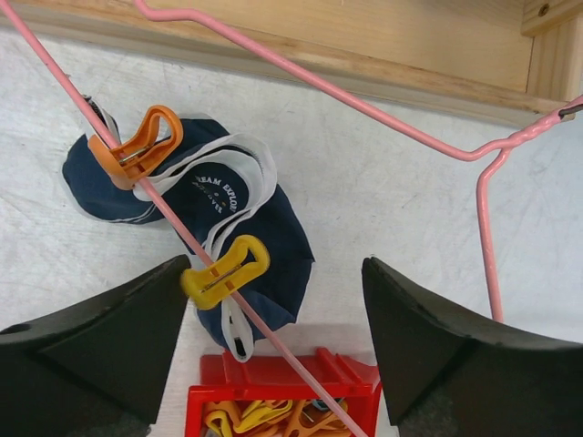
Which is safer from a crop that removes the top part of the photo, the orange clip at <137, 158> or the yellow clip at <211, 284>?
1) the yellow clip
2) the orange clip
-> 1)
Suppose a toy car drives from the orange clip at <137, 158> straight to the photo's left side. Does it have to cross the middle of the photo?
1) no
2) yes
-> 1)
